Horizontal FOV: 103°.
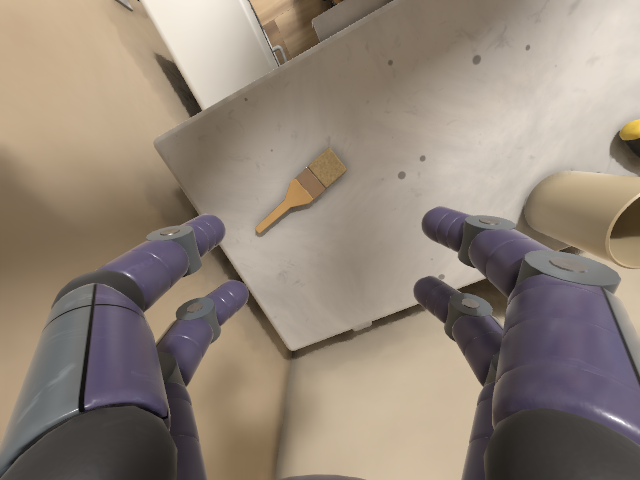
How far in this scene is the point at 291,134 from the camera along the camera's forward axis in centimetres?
43.0

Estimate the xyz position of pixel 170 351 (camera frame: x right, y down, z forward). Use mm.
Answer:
(-64, 48, 109)

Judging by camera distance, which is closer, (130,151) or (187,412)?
(187,412)

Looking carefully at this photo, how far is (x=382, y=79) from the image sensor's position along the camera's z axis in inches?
15.80

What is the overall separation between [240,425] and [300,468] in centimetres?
14.8

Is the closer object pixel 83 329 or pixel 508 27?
pixel 83 329

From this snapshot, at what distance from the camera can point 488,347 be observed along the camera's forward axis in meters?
0.10

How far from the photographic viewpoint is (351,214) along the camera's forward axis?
1.572ft

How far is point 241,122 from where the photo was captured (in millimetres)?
424

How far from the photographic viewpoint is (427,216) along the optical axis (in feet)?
0.45

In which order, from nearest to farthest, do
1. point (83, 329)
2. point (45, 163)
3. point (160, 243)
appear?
point (83, 329) < point (160, 243) < point (45, 163)

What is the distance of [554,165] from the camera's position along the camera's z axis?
447 millimetres

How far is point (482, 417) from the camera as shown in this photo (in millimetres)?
83

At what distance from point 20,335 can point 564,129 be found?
776mm

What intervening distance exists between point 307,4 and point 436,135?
1025 millimetres

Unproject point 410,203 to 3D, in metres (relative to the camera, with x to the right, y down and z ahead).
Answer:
(0.167, -0.067, 0.471)

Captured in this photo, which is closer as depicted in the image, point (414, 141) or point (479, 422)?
point (479, 422)

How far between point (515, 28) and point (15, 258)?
0.70m

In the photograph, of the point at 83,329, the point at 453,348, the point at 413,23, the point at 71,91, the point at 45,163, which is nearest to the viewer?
the point at 83,329

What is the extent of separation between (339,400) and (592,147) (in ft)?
2.25

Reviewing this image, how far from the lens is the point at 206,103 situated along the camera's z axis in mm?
690

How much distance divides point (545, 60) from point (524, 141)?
116 mm

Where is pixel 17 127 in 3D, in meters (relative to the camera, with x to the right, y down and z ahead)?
(-0.387, -0.144, 0.326)
